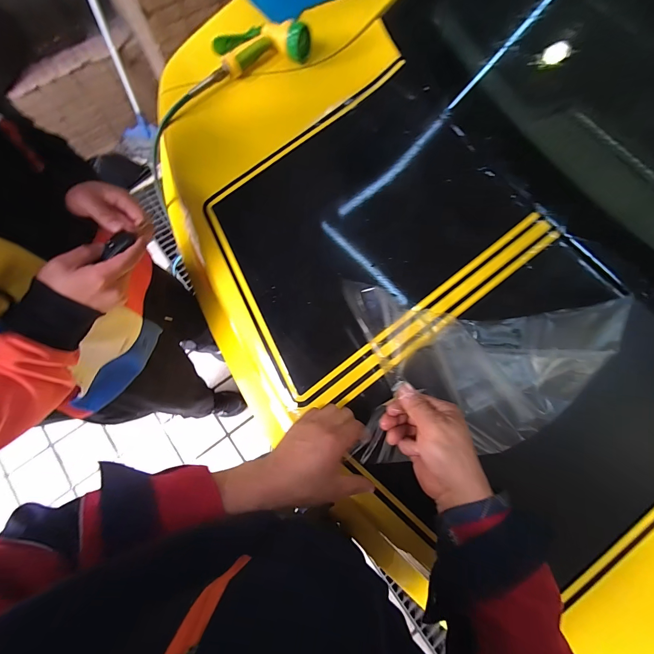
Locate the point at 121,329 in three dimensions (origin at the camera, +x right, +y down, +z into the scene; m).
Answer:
(-0.344, 0.005, 0.533)

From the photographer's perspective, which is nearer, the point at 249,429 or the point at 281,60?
the point at 281,60

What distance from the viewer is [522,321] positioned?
1.601 feet

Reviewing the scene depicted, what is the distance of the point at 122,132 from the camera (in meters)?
1.830

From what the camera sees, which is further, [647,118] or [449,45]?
[449,45]

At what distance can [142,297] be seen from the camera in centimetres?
58.7

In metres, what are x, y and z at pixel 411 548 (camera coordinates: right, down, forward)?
(0.118, 0.308, 0.443)

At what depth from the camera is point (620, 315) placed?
47.4 centimetres

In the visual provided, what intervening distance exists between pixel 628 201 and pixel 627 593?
65.1 centimetres

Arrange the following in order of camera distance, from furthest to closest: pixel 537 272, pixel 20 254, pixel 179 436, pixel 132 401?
pixel 179 436, pixel 132 401, pixel 537 272, pixel 20 254

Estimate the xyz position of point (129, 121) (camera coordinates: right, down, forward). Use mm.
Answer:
(-1131, -1180, 1826)

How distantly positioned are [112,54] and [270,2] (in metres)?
1.326

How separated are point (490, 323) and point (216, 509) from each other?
1.469ft

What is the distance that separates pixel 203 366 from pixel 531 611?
1475 millimetres

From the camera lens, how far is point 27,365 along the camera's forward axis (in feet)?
1.236

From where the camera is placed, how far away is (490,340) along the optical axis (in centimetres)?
49.3

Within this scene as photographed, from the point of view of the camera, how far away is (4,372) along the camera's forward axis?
37.3cm

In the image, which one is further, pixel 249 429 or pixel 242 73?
pixel 249 429

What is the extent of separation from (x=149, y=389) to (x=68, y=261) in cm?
39.4

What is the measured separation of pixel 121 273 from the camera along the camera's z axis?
1.358 feet

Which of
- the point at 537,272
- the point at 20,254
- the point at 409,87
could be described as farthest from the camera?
the point at 409,87

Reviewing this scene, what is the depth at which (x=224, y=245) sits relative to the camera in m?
0.555

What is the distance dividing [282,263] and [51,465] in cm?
184.3
